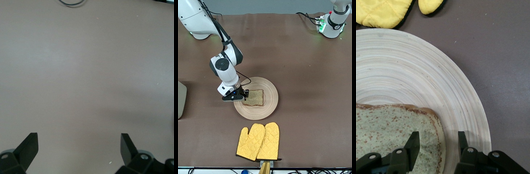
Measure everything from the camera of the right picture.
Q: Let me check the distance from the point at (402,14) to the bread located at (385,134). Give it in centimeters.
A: It's about 17.3 cm.
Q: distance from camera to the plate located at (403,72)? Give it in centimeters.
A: The depth is 19.0 cm.
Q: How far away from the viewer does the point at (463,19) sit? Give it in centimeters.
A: The camera is 21.2 cm from the point at (463,19).
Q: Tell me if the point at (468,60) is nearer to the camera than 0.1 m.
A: No
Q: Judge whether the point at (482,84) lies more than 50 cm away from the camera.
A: No
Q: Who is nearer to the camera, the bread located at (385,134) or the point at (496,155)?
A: The point at (496,155), it seems.
